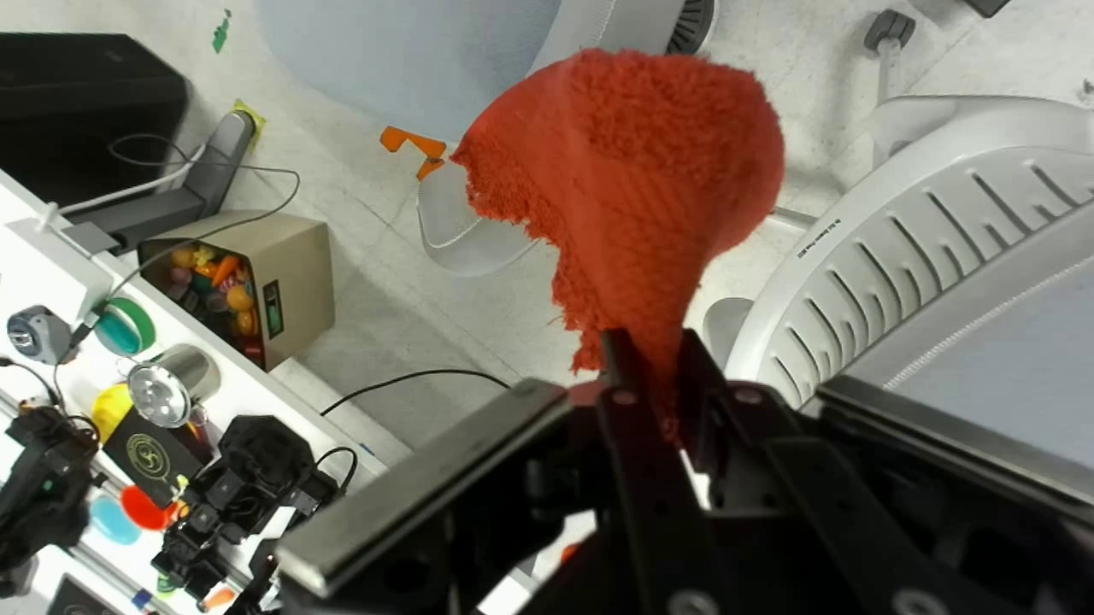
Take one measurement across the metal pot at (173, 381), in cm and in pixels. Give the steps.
Physical size ≈ 8.1 cm
Edge pixels: (149, 361), (195, 406)
Size in the image = √((195 − 149)² + (406 − 361)²) = 64 px
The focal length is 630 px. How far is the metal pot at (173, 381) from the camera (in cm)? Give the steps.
Distance from the camera = focal length × physical size / size in the image = 630 × 8.1 / 64 = 79.7 cm
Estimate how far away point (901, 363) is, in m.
0.290
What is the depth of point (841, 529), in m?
0.082
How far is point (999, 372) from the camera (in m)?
0.264
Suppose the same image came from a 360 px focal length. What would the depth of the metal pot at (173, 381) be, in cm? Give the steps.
Distance from the camera = focal length × physical size / size in the image = 360 × 8.1 / 64 = 45.6 cm
